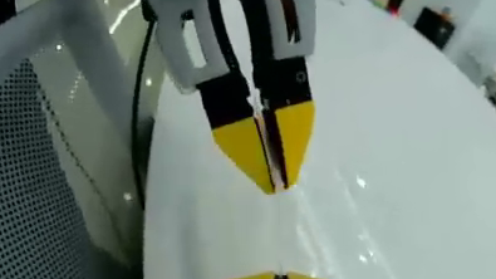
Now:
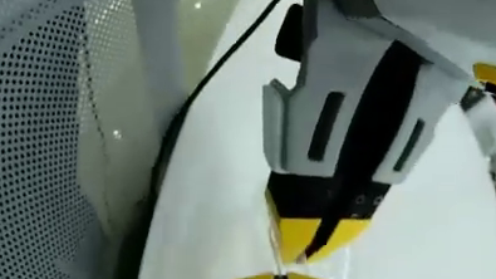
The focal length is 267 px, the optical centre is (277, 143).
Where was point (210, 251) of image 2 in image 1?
[206, 241]
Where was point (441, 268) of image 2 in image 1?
[463, 202]
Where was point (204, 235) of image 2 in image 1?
[196, 227]
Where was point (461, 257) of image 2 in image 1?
[481, 187]
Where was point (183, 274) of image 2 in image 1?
[185, 269]
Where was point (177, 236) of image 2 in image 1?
[171, 234]
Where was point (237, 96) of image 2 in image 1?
hidden
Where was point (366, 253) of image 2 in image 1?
[374, 205]
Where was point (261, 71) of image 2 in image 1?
hidden
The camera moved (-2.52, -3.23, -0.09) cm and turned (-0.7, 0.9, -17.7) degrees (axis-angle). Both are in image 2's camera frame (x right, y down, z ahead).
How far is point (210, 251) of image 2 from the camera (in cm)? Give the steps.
Same point in image 1: (206, 241)
Lens distortion: too large to triangulate
Depth by eye ≈ 19.2 cm
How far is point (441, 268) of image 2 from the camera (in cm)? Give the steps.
Same point in image 1: (463, 202)
Lens distortion: too large to triangulate
Depth by eye ≈ 32.8 cm
